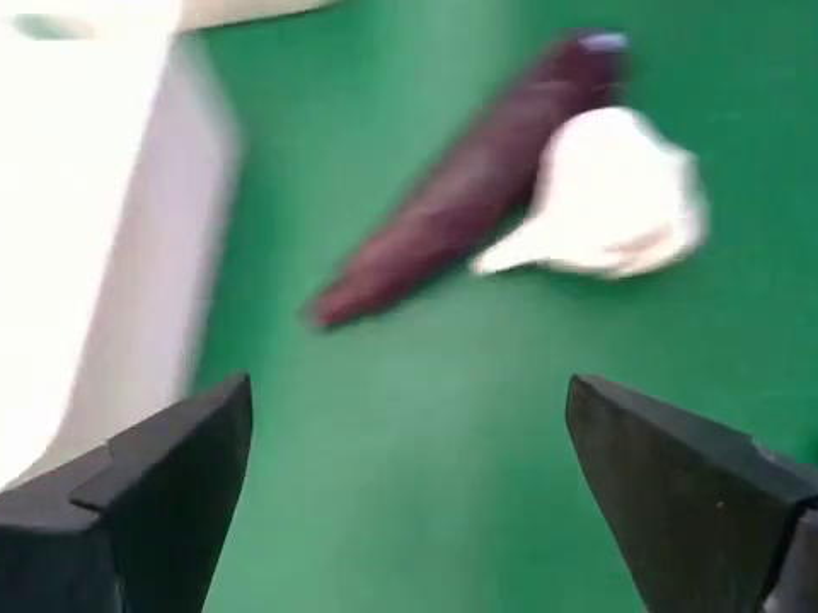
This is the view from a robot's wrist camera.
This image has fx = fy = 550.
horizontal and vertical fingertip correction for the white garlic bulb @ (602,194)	Right 7 cm / up 3 cm.
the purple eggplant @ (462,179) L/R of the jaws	Right.
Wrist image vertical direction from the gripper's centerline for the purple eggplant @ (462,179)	Up.
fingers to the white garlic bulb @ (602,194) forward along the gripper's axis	9 cm.
